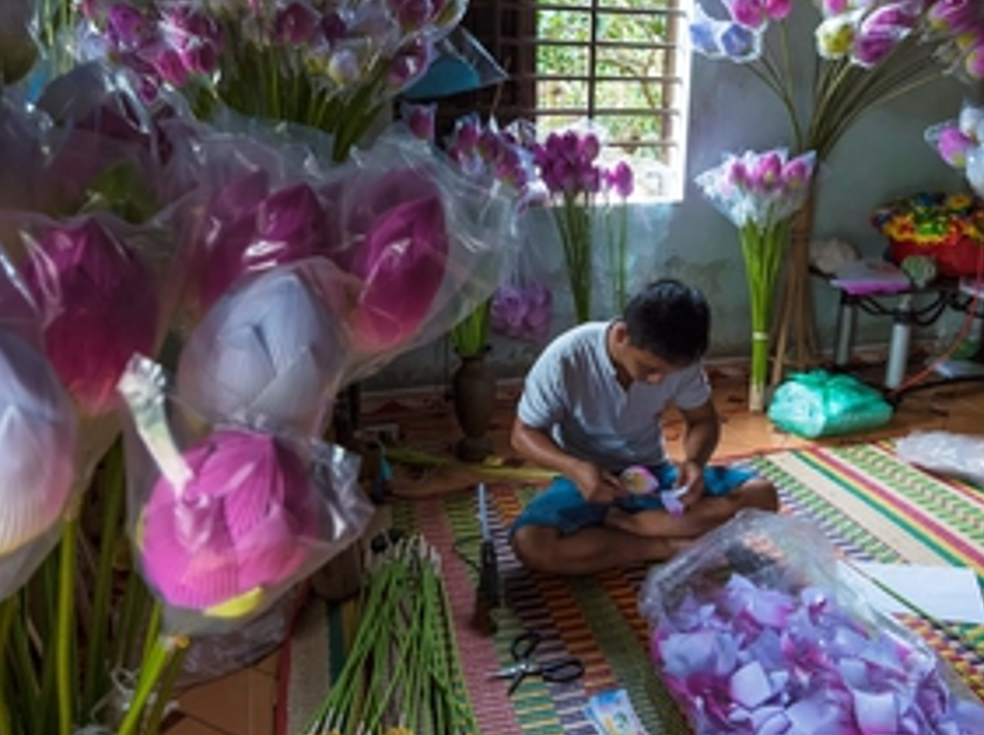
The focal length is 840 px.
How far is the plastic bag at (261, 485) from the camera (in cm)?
38.0
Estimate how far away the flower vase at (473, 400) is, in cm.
256.1
